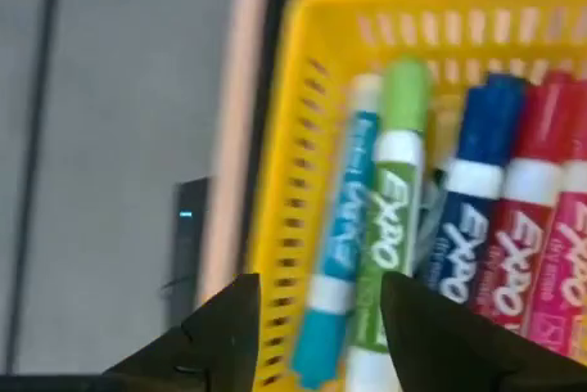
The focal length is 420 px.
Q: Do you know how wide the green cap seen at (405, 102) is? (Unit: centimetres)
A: 1.6 centimetres or so.
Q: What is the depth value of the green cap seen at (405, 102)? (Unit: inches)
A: It's 5.8 inches away.
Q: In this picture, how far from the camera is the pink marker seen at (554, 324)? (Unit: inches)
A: Maybe 4.8 inches.
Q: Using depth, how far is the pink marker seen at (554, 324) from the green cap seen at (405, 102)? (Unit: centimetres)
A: The distance is about 8.6 centimetres.
